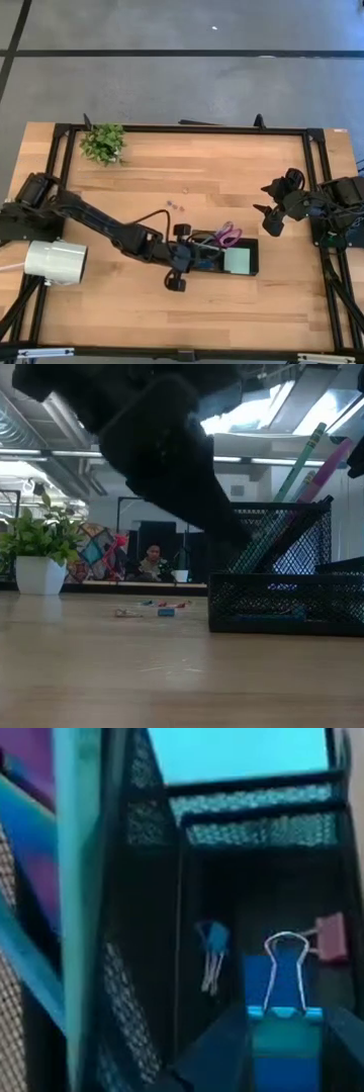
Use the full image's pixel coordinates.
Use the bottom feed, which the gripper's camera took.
Question: Estimate the camera's range to the small blue clip seen at column 212, row 943.
Answer: ~6.7 inches.

Question: Need to know the nearer one: the teal pen seen at column 81, row 839 or the pink clip seen at column 329, row 937.
Answer: The teal pen.

Question: Along the viewing direction, how far away is the spot at column 225, row 979?
Answer: ~6.8 inches.

Question: Given 10 inches, is the spot at column 246, row 980 nearer the camera than that?
Answer: Yep.

Question: Distance, the pink clip seen at column 329, row 937 to the teal pen seen at column 81, row 839?
Answer: ~4.1 inches.

